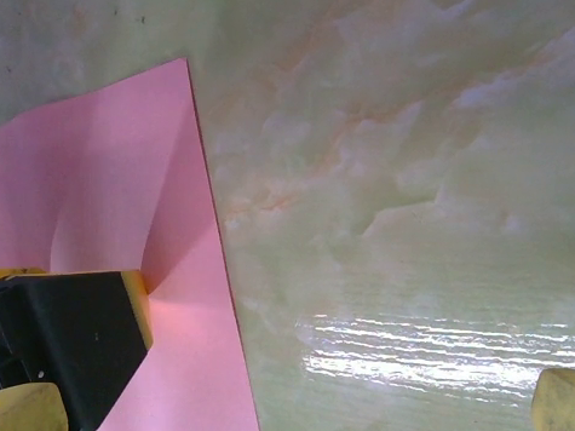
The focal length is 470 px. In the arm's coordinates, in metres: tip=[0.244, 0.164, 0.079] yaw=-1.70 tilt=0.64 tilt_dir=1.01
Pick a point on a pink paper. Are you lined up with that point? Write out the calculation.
Pink paper: at (92, 182)
Spot straight below the gripper: (417, 294)
Error right in the picture ~ -0.158 m
Error up in the picture ~ 0.029 m
Picture right, in the arm's axes = (cos(yaw), sin(yaw)) = (cos(-1.70), sin(-1.70)) = (-0.129, -0.992)
Picture up, in the arm's axes = (-sin(yaw), cos(yaw)) = (0.992, -0.129)
Move = error right * picture right + error up * picture up = -0.158 * (-0.129, -0.992) + 0.029 * (0.992, -0.129) = (0.049, 0.153) m
Target = tip + move = (0.244, 0.164) + (0.049, 0.153) = (0.293, 0.317) m
Length of the move = sqrt(0.049**2 + 0.153**2) = 0.161 m
Lined up (within 0.02 m)? 0.161 >= 0.02, so no
